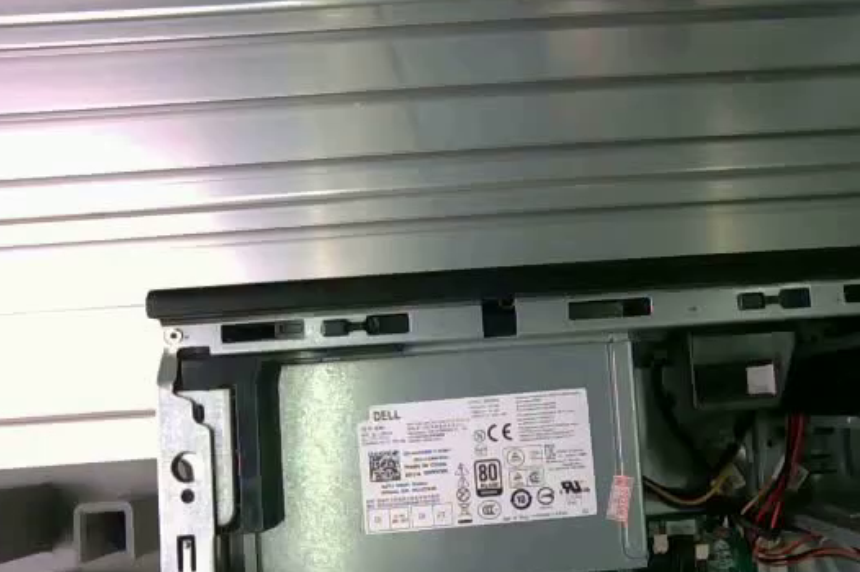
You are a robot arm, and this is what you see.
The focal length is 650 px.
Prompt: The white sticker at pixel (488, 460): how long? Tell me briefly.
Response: Somewhere around 7.7 cm.

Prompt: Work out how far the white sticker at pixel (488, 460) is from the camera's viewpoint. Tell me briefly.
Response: Roughly 21.6 cm from the viewpoint.

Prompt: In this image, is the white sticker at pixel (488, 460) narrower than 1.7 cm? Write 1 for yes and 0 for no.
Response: 0

